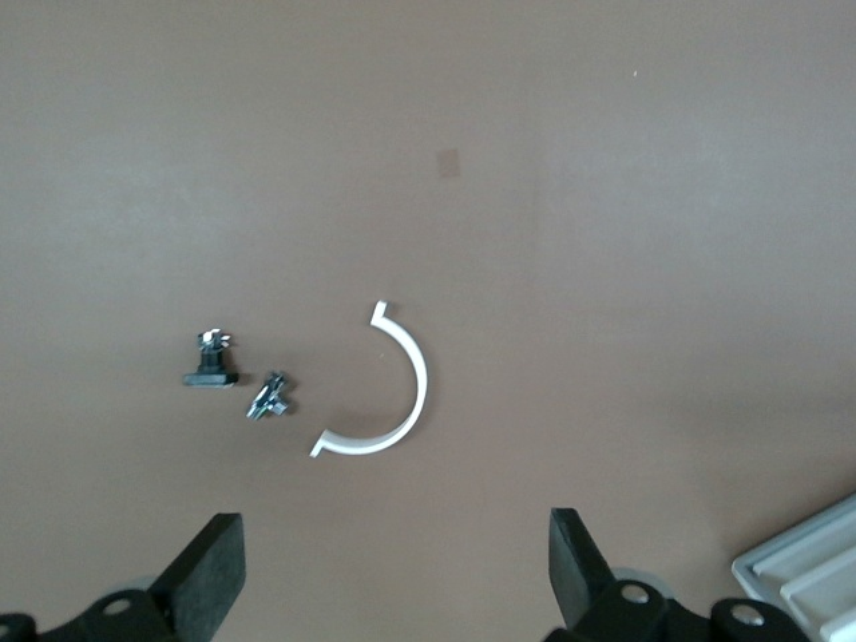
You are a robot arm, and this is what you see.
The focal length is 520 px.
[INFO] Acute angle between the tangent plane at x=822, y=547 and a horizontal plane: 64°
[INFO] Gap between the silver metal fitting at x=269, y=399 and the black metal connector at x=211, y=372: 1.1 inches
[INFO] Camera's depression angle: 82°
